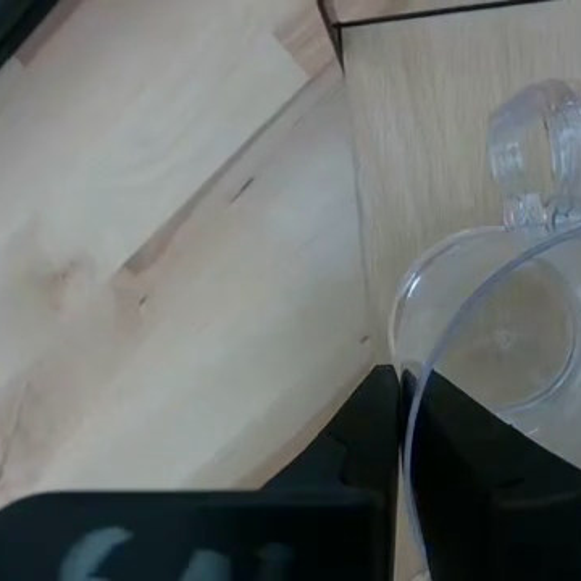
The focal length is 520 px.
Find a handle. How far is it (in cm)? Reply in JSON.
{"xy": [547, 137], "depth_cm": 15.8}
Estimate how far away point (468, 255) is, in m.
0.166
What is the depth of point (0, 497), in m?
0.247
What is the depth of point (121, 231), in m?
0.222
